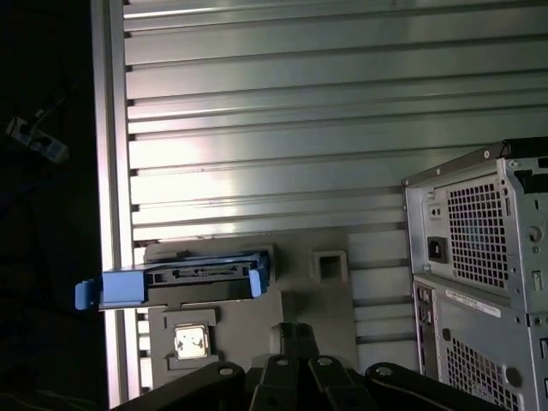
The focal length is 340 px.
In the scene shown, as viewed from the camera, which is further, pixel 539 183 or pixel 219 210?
pixel 219 210

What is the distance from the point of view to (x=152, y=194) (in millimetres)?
374

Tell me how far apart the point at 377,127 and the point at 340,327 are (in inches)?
8.69

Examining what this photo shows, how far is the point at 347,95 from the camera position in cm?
37.5

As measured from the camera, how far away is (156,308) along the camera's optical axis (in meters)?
0.359

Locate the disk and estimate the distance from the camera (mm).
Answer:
(175, 287), 214 mm

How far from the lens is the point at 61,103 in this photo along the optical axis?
1.217 m

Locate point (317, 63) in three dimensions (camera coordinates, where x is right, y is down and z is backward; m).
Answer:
(0.048, -0.164, -0.377)

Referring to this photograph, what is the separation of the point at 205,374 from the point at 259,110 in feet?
1.041

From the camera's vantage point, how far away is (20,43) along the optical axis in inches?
48.34

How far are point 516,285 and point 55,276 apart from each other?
4.465ft

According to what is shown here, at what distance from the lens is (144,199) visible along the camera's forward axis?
0.373 m

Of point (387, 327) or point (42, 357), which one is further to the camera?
point (42, 357)

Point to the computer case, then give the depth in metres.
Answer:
(480, 223), 0.256 metres

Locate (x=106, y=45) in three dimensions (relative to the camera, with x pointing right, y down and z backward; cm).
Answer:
(-19.0, -18.7, -38.1)

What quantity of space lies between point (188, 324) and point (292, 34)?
335 mm

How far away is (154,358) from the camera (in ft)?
1.168

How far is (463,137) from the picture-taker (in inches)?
14.57

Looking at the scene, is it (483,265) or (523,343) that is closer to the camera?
(523,343)
